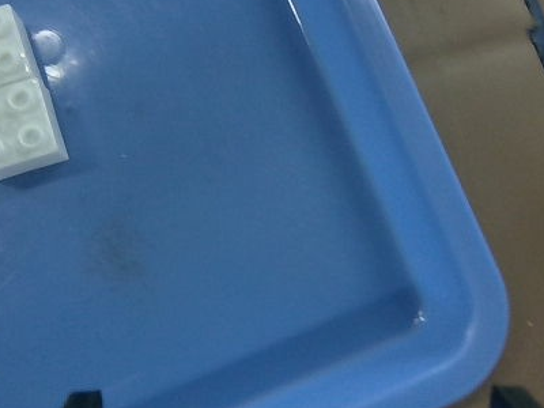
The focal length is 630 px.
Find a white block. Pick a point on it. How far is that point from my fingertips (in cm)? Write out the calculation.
Where the fingertips would meet: pixel (294, 407), depth ≈ 16.0 cm
White block: pixel (12, 127), depth ≈ 24.6 cm
Forward = object depth − fingertip depth = 24.6 − 16.0 = 8.6 cm
Right of the fingertips ≈ -10.4 cm
Down from the fingertips ≈ -7.7 cm
Total distance = √(forward² + right² + down²) = √(8.6² + (-10.4)² + (-7.7)²) = 15.5 cm
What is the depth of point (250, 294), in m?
0.26
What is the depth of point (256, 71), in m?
0.28
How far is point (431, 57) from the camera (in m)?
0.28
